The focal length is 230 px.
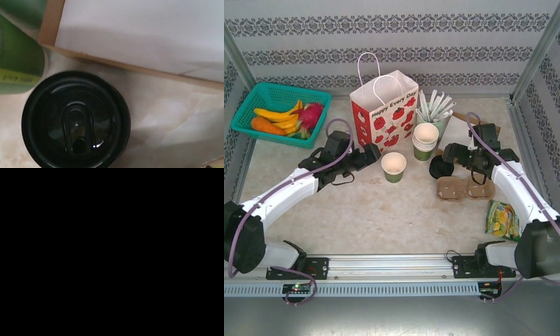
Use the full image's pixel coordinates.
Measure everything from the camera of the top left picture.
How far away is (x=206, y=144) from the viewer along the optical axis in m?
0.211

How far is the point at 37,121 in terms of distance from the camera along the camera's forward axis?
198 millimetres

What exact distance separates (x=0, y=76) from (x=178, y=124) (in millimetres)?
160

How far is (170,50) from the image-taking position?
0.660 ft

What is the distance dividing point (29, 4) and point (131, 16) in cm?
9.7

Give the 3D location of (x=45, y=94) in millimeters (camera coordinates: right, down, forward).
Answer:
(-58, 9, 197)

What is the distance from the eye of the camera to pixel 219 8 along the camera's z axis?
0.643ft

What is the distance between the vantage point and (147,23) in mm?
208

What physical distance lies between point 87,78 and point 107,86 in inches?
0.69

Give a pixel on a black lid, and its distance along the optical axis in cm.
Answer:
[76, 125], 20.4 cm

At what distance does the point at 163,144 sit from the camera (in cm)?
21.9

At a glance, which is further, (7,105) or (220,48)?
(7,105)

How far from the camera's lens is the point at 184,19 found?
20.1 centimetres

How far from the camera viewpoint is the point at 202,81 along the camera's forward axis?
0.178m

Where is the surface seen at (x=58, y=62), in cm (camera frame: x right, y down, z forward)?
(-5.9, -2.3, 25.2)

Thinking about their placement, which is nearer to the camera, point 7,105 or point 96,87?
point 96,87

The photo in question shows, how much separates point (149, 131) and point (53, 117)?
0.091 metres

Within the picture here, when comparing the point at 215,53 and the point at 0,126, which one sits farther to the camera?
the point at 0,126
